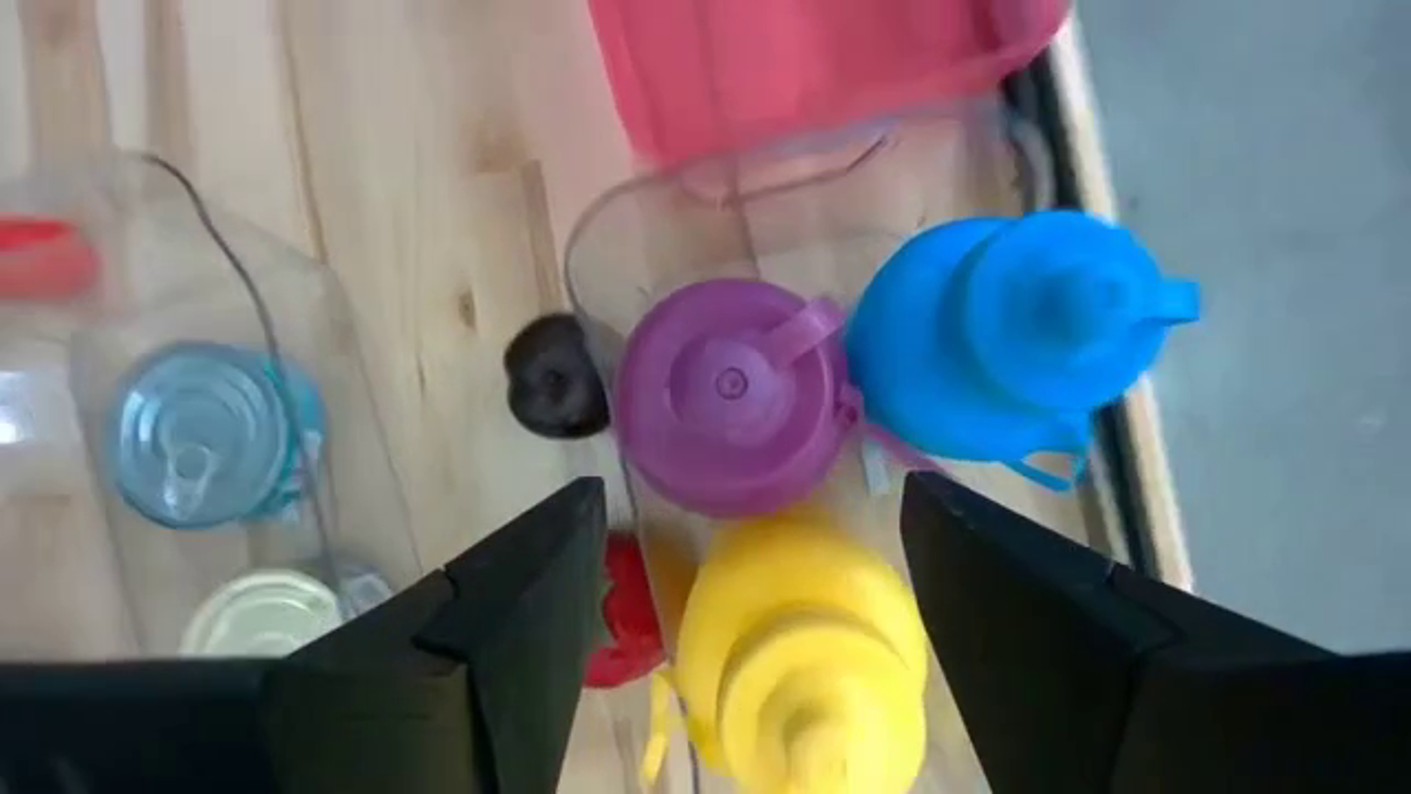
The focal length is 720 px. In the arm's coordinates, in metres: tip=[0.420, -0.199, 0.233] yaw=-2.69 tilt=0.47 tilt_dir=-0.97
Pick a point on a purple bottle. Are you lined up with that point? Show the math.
Purple bottle: pixel (733, 398)
Where the gripper would land: (767, 499)
Gap right in the picture ~ -0.007 m
Gap up in the picture ~ 0.021 m
Picture right, in the arm's axes = (cos(yaw), sin(yaw)) = (cos(-2.69), sin(-2.69)) = (-0.900, -0.436)
Picture up, in the arm's axes = (-sin(yaw), cos(yaw)) = (0.436, -0.900)
Move = gap right * picture right + gap up * picture up = -0.007 * (-0.900, -0.436) + 0.021 * (0.436, -0.900) = (0.015, -0.016) m
New position = tip + move = (0.420, -0.199) + (0.015, -0.016) = (0.435, -0.215) m
Length of the move = sqrt(0.015**2 + (-0.016)**2) = 0.022 m
Lined up (within 0.02 m)? 0.022 >= 0.02, so no
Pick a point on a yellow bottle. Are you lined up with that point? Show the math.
Yellow bottle: pixel (799, 640)
Where the gripper would land: (767, 499)
Gap right in the picture ~ 0.007 m
Gap up in the picture ~ -0.032 m
Picture right, in the arm's axes = (cos(yaw), sin(yaw)) = (cos(-2.69), sin(-2.69)) = (-0.900, -0.436)
Picture up, in the arm's axes = (-sin(yaw), cos(yaw)) = (0.436, -0.900)
Move = gap right * picture right + gap up * picture up = 0.007 * (-0.900, -0.436) + (-0.032) * (0.436, -0.900) = (-0.020, 0.026) m
New position = tip + move = (0.420, -0.199) + (-0.020, 0.026) = (0.400, -0.173) m
Length of the move = sqrt((-0.020)**2 + 0.026**2) = 0.033 m
Lined up (within 0.02 m)? 0.033 >= 0.02, so no
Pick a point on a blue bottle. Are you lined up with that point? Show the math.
Blue bottle: pixel (1004, 331)
Where the gripper would land: (767, 499)
Gap right in the picture ~ 0.054 m
Gap up in the picture ~ 0.037 m
Picture right, in the arm's axes = (cos(yaw), sin(yaw)) = (cos(-2.69), sin(-2.69)) = (-0.900, -0.436)
Picture up, in the arm's axes = (-sin(yaw), cos(yaw)) = (0.436, -0.900)
Move = gap right * picture right + gap up * picture up = 0.054 * (-0.900, -0.436) + 0.037 * (0.436, -0.900) = (-0.032, -0.057) m
New position = tip + move = (0.420, -0.199) + (-0.032, -0.057) = (0.388, -0.256) m
Length of the move = sqrt((-0.032)**2 + (-0.057)**2) = 0.065 m
Lined up (within 0.02 m)? 0.065 >= 0.02, so no
